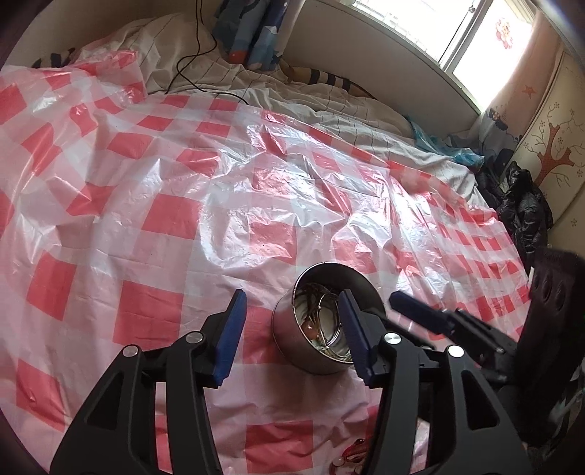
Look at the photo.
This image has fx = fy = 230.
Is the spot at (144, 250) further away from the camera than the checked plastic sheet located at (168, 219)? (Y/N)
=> N
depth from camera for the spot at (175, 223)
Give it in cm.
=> 20.5 centimetres
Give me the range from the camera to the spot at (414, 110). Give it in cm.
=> 87.8 centimetres
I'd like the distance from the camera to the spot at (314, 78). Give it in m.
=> 0.700 metres
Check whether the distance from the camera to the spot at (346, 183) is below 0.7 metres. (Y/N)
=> Y
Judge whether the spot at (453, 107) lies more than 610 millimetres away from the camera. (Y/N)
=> Y
